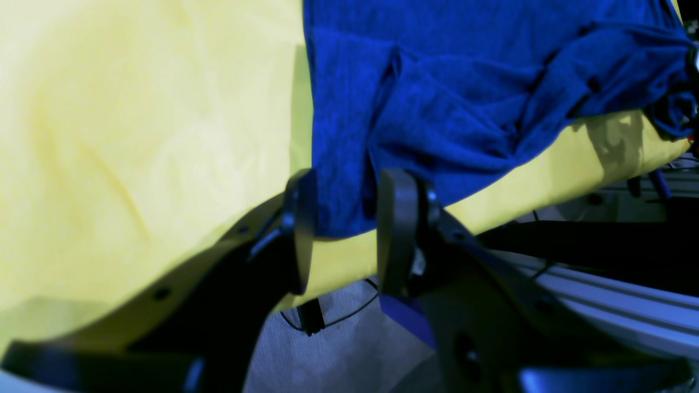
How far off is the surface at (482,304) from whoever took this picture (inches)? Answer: About 2.7 in
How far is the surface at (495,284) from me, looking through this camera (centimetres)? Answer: About 6.5 cm
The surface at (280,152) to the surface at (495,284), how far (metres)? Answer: About 0.126 m
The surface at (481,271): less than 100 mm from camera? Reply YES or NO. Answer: YES
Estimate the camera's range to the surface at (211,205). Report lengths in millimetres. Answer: About 145 mm
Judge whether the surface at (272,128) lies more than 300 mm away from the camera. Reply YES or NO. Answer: NO
